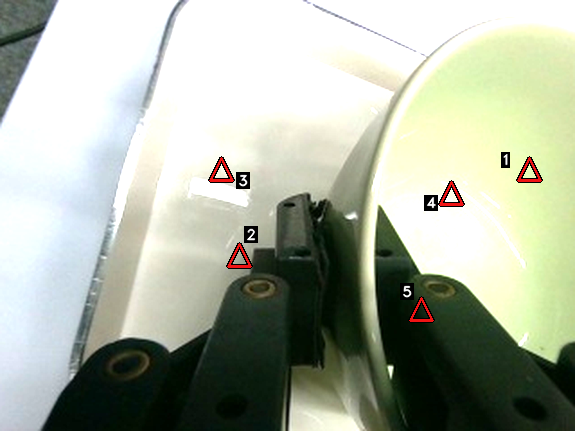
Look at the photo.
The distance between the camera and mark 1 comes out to one hundred thirty-nine millimetres.
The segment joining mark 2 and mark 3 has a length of twenty-eight millimetres.
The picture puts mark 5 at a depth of sixty-five millimetres.
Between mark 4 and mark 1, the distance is twenty-seven millimetres.
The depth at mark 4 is one hundred forty-six millimetres.
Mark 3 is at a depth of one hundred twenty-five millimetres.
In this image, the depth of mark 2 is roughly one hundred twenty millimetres.
